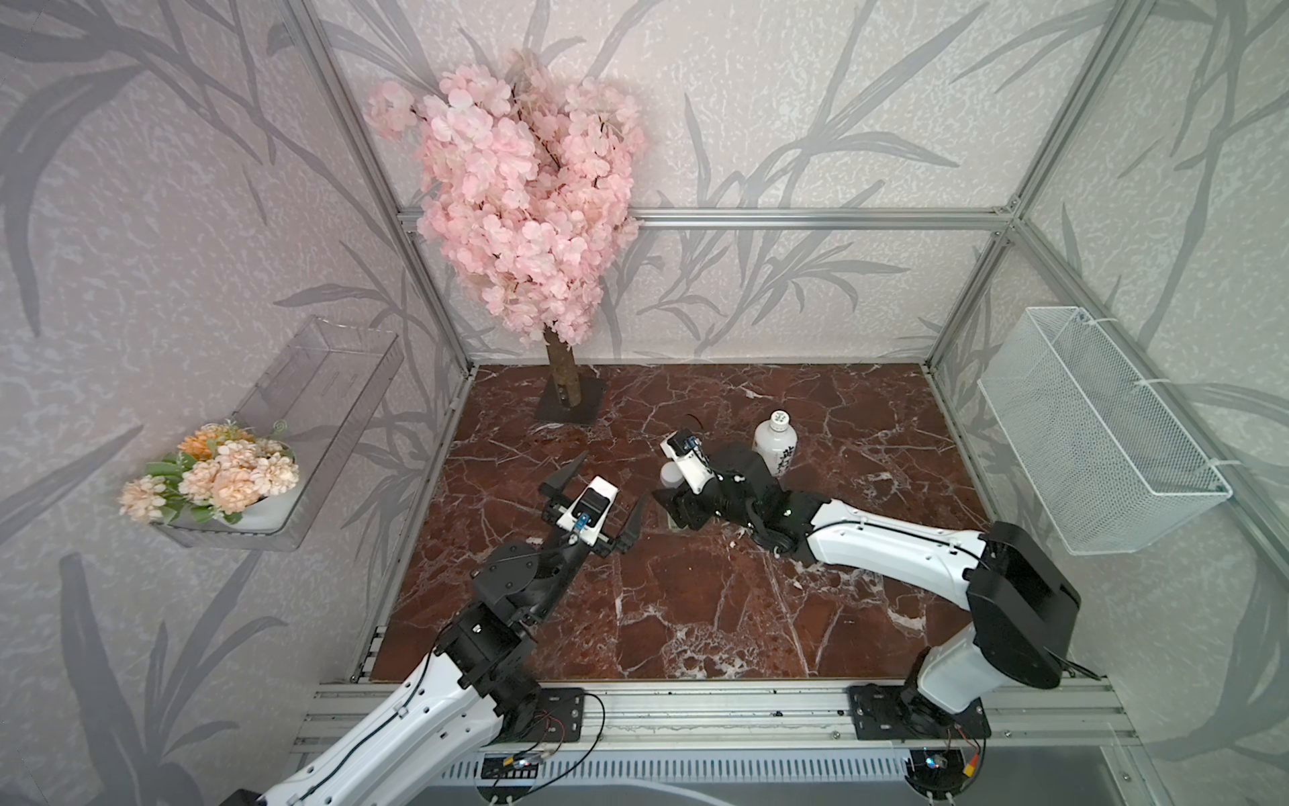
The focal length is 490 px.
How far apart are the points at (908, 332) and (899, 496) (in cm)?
43.8
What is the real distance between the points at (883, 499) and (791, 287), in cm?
49.6
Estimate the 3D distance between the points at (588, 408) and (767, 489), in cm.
60.9
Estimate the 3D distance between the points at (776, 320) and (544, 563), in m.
0.841
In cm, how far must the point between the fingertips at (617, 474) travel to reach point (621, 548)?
9.8
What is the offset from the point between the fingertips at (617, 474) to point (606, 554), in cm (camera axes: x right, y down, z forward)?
-0.8, 9.4, -5.4
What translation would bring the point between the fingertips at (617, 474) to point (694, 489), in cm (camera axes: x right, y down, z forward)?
10.7, 2.8, 3.6
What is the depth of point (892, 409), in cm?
114.3
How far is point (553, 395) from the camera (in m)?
1.120
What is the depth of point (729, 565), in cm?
90.6
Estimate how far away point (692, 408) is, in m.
1.149
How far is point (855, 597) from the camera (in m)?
0.868
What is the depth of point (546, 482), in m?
0.621
